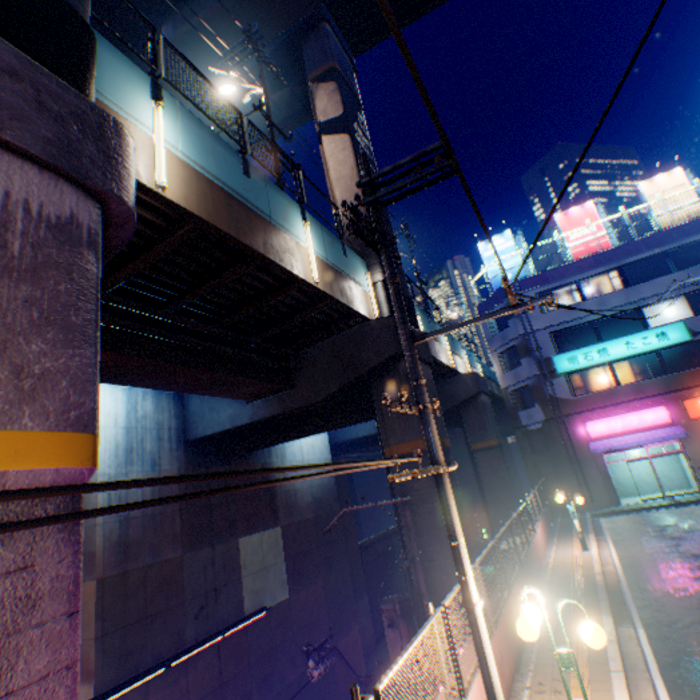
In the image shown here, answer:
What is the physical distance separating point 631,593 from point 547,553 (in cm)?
567

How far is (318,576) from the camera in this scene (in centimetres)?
2273

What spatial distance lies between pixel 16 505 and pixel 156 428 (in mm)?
13749

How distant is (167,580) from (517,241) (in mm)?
31134

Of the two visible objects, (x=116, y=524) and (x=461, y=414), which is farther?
(x=461, y=414)

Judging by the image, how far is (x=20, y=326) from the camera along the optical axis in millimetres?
3931

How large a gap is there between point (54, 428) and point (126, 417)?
12.8 metres

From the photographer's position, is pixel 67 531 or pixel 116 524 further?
pixel 116 524

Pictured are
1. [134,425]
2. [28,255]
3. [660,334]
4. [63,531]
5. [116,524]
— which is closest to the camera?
[63,531]

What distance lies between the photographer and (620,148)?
7440 centimetres

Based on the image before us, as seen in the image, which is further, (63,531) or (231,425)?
(231,425)

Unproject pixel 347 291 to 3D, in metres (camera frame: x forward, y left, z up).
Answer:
(13.60, 0.05, 1.89)

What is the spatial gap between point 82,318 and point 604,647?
11.5 metres

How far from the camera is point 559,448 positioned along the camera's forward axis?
28082mm

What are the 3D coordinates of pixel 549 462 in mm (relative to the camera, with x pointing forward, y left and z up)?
(29237, -13543, -7552)

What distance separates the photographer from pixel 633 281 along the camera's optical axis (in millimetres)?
28252

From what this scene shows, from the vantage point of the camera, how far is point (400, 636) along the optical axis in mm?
11321

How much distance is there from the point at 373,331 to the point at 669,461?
25.3 metres

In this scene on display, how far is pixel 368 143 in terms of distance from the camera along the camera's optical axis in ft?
64.7

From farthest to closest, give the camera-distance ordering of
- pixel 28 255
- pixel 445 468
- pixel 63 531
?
1. pixel 445 468
2. pixel 28 255
3. pixel 63 531

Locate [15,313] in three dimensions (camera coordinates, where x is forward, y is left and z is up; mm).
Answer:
(3918, 3042, 345)

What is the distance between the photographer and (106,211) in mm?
5315

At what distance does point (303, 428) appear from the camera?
16.9 meters
